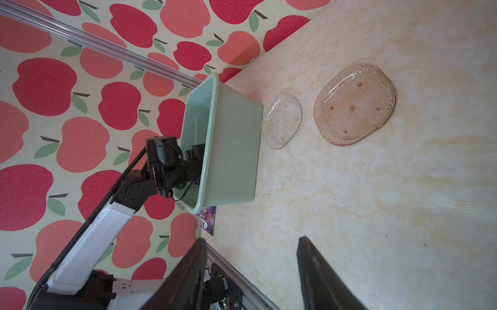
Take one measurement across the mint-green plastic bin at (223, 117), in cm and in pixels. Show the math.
Physical size: about 30.9 cm
Opposite edges: (213, 205), (225, 85)
Apparent size = sqrt((225 - 213)^2 + (205 - 85)^2) = 121 px
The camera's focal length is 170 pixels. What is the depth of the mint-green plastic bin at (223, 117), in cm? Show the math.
Distance from the camera = focal length * physical size / apparent size = 170 * 30.9 / 121 = 43.4 cm
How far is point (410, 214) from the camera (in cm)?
26.3
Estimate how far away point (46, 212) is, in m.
0.57
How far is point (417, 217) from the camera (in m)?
0.26
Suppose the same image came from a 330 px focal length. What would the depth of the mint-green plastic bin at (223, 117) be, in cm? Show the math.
Distance from the camera = focal length * physical size / apparent size = 330 * 30.9 / 121 = 84.3 cm
